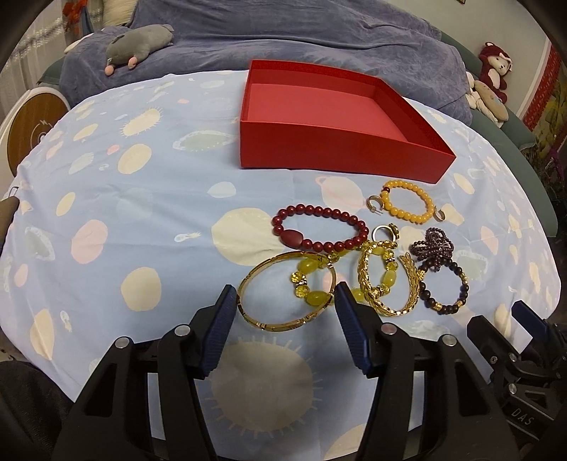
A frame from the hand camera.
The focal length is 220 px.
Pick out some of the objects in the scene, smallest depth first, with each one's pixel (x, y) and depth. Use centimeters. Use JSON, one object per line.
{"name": "gold bangle", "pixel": [372, 294], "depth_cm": 13.0}
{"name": "black bead bracelet", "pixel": [425, 295], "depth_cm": 14.1}
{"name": "red bead bracelet", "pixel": [292, 239], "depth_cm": 15.5}
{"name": "gold ring", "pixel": [392, 228], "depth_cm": 16.9}
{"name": "gold bangle", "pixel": [383, 200], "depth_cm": 19.1}
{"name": "gold ring", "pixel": [439, 215], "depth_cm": 19.7}
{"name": "red cardboard box", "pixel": [294, 115], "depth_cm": 26.1}

